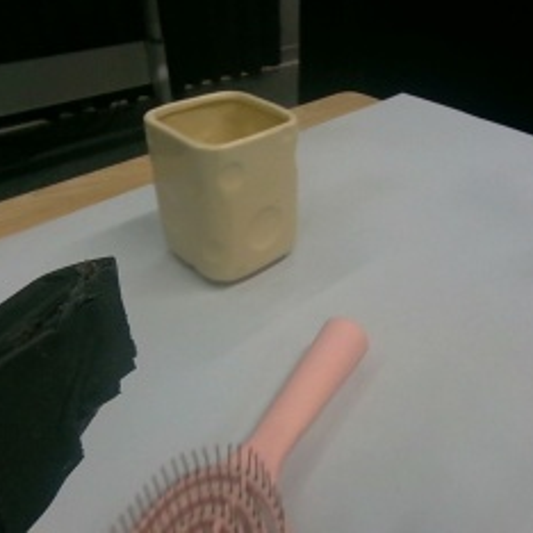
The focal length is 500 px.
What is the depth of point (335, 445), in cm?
26.2
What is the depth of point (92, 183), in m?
0.51
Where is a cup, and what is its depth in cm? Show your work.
Position in the image: (222, 130)
Opposite edges: (214, 95), (248, 276)
Span in the image = √((248 − 214)² + (276 − 95)²) = 184 px
Physical span ≈ 13.4 cm
Distance = focal length × physical span / span in the image = 500 × 13.4 / 184 = 36.4 cm
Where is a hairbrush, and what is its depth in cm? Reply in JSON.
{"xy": [212, 493], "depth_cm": 21.5}
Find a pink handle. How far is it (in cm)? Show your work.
Position in the image: (340, 345)
Opposite edges: (287, 382), (323, 406)
Span in the image = √((323 − 287)² + (406 − 382)²) = 43 px
Physical span ≈ 2.3 cm
Distance = focal length × physical span / span in the image = 500 × 2.3 / 43 = 26.7 cm
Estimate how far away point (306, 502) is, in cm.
23.7
